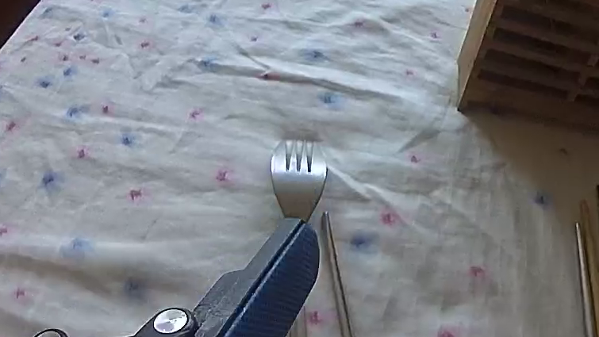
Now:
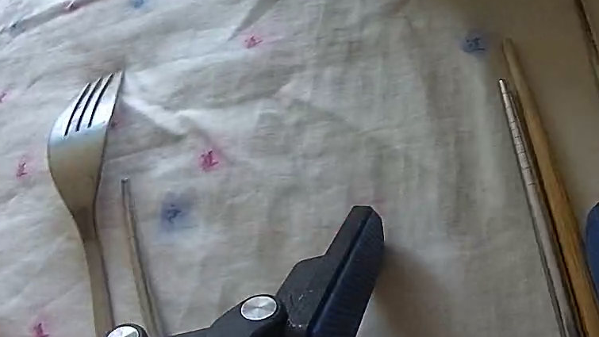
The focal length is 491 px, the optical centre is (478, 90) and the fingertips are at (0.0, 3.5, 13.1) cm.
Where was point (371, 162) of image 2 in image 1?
[483, 246]
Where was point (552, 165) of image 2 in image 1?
[596, 269]
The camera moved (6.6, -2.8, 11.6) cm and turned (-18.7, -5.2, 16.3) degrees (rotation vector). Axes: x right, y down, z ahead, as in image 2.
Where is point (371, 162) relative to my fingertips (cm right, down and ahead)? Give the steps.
In image 1: (483, 246)
Lens distortion: small
Corrected for the turn = (483, 246) rotated by (18.7, 5.2, -16.3) degrees = (546, 70)
Shift in x = 546 − 371 = 175 px
Pixels from centre = 546 − 478 = 68 px
Depth = (focal length × move right − pixels from centre × move ahead) ÷ shift = (491 × 6.6 − 68 × 11.6) ÷ 175 = (3240.6 − 788.8) ÷ 175 = 2451.8 ÷ 175 = 14.0 cm
Right of the camera = (x − centre x) × depth ÷ focal length = (371 − 478) × 14.0 ÷ 491 = -3.1 cm
Down from the camera = (y − centre y) × depth ÷ focal length = (162 − 90) × 14.0 ÷ 491 = 2.1 cm
From the fingertips = (right, down, depth) − fingertips = (-3.1, 2.1, 14.0) − (0.0, 3.5, 13.1) = (-3.1, -1.4, 0.9) cm
Between the fingers? maybe
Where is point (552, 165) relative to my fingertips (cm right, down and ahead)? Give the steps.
In image 1: (596, 269)
Lens distortion: too large to triangulate
Depth by eye ≈ 13.7 cm
Right of the camera = (x − centre x) × depth ÷ focal length = (552 − 478) × 13.7 ÷ 491 = 2.1 cm
Down from the camera = (y − centre y) × depth ÷ focal length = (165 − 90) × 13.7 ÷ 491 = 2.1 cm
From the fingertips = (right, down, depth) − fingertips = (2.1, 2.1, 13.7) − (0.0, 3.5, 13.1) = (2.1, -1.4, 0.6) cm
Between the fingers? maybe
